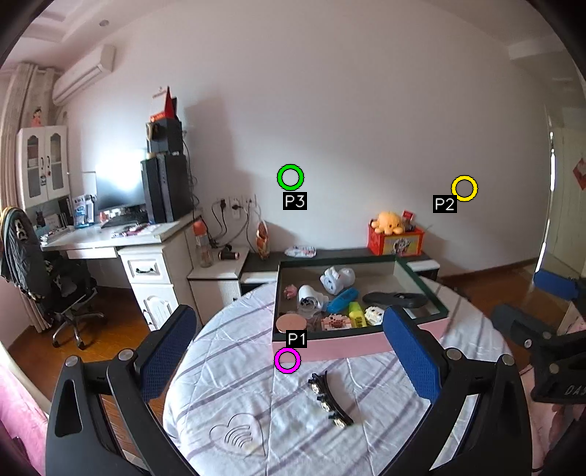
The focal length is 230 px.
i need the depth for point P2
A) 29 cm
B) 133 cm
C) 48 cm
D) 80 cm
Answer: B)
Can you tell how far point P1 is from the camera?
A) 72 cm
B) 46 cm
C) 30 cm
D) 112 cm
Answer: C)
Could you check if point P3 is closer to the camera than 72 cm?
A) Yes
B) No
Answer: B)
